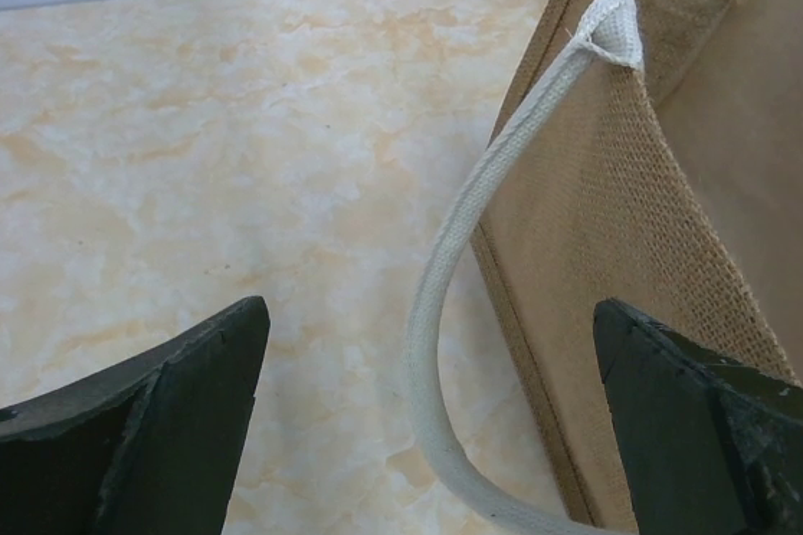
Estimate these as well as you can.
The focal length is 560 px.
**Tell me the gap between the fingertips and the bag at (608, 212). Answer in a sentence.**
The separation between the fingertips and the bag at (608, 212) measures 7.0 centimeters.

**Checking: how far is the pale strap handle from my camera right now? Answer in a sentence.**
Looking through the camera, the pale strap handle is about 16.4 centimeters away.

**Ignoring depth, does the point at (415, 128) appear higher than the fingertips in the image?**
Yes.

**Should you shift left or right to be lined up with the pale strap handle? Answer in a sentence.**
To grasp the pale strap handle, the jaws have to slide right.

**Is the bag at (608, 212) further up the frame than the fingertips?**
Yes.

